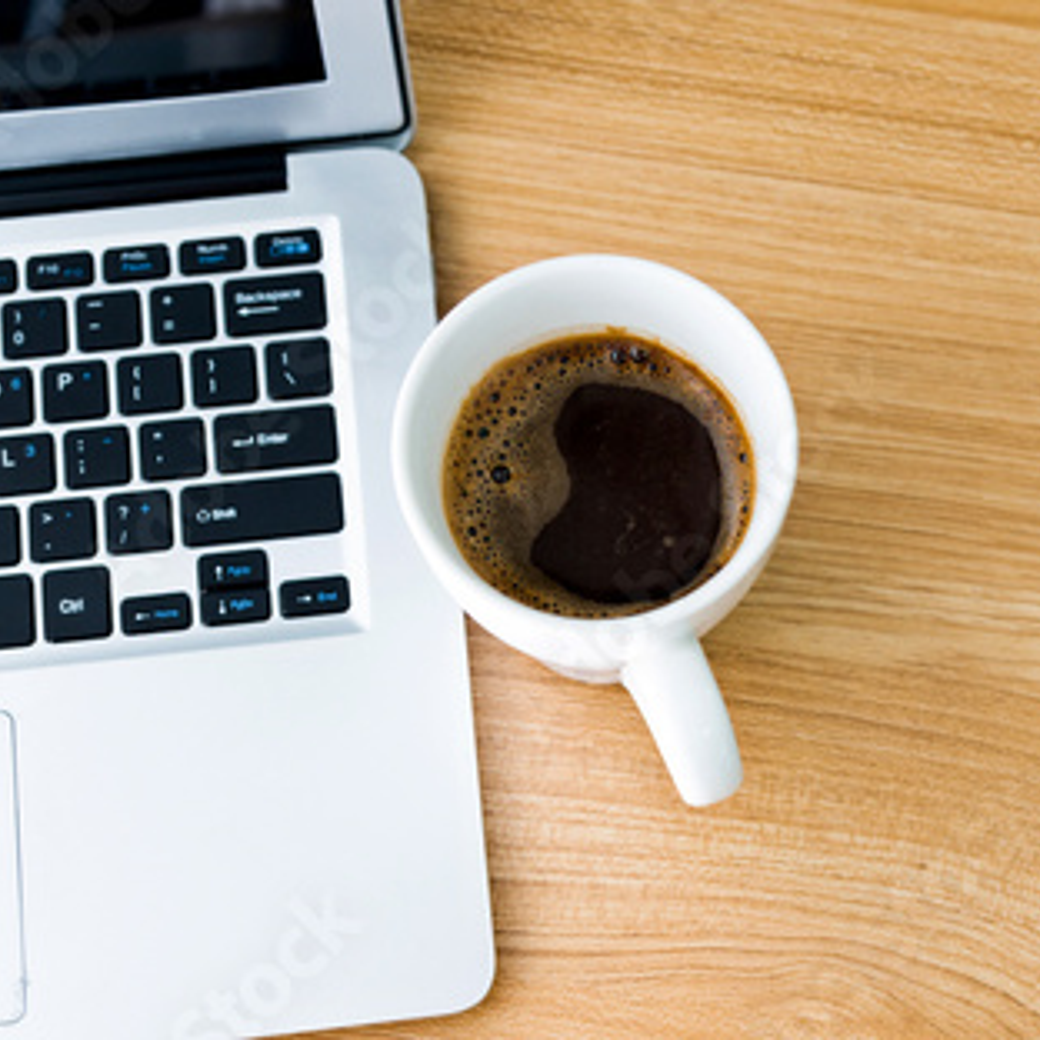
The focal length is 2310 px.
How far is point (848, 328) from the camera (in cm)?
60.6
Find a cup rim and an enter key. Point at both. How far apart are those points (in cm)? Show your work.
Cup rim: at (435, 495), depth ≈ 53.1 cm
Enter key: at (275, 438), depth ≈ 57.3 cm
Difference across the image ≈ 4.8 cm
Depth difference = 57.3 − 53.1 = 4.2 cm
Straight-line distance = √(difference across the image² + depth difference²) = √(4.8² + 4.2²) = 6.4 cm
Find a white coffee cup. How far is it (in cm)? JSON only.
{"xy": [668, 625], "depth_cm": 50.5}
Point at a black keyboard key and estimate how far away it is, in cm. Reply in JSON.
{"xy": [261, 511], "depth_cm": 56.8}
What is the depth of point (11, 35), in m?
0.561
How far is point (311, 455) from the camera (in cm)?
57.2
